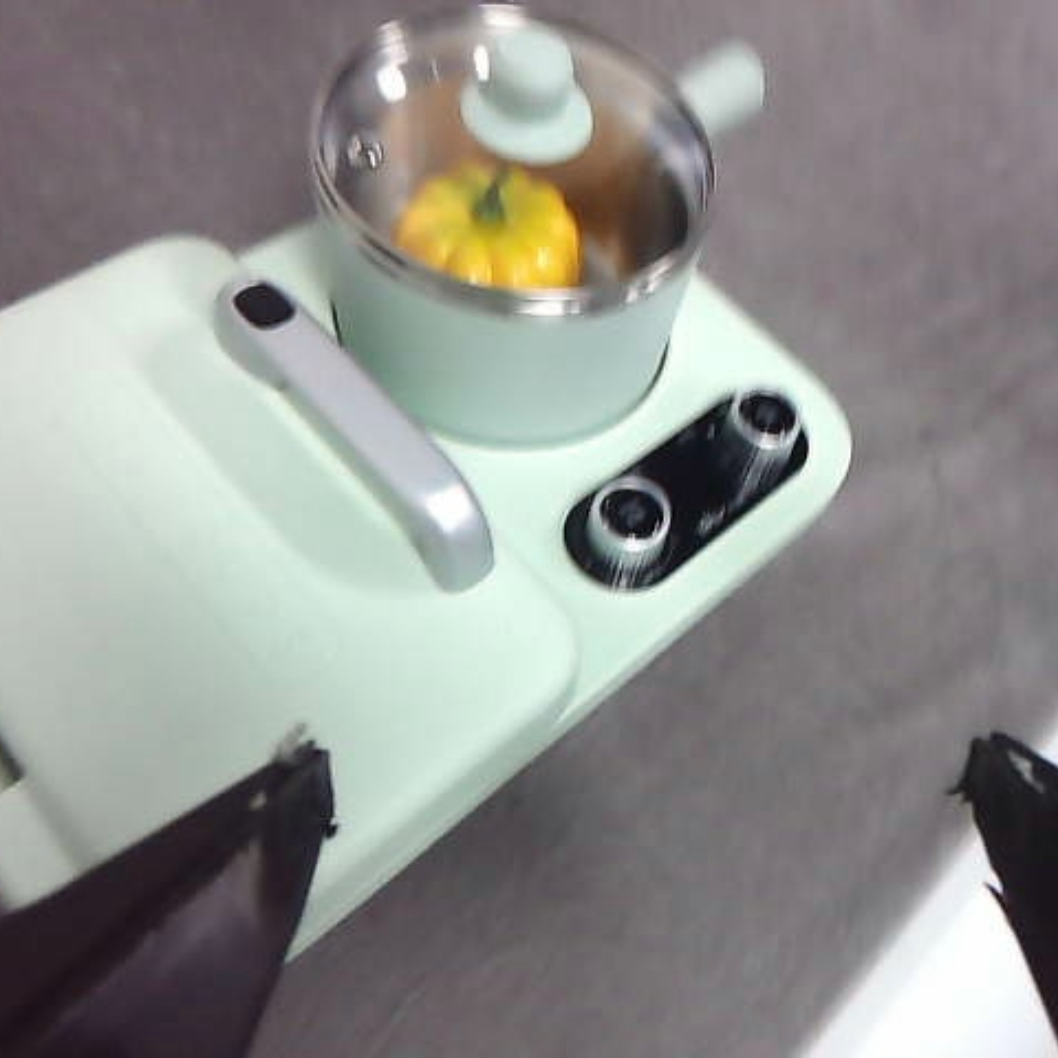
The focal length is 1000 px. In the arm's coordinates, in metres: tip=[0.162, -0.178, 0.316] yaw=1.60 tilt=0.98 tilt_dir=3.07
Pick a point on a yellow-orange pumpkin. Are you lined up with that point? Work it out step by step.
Yellow-orange pumpkin: at (488, 225)
Going straight down, the gripper lands: below the image
Offset right in the image ≈ -0.046 m
Offset up in the image ≈ 0.294 m
Image right, in the arm's axes = (cos(yaw), sin(yaw)) = (cos(1.60), sin(1.60)) = (-0.029, 1.000)
Image up, in the arm's axes = (-sin(yaw), cos(yaw)) = (-1.000, -0.029)
Move = offset right × image right + offset up × image up = -0.046 × (-0.029, 1.000) + 0.294 × (-1.000, -0.029) = (-0.293, -0.055) m
New position = tip + move = (0.162, -0.178) + (-0.293, -0.055) = (-0.131, -0.233) m
Distance to move = √((-0.293)² + (-0.055)²) = 0.298 m
Lined up (within 0.02 m)? 0.298 ≥ 0.02, so no
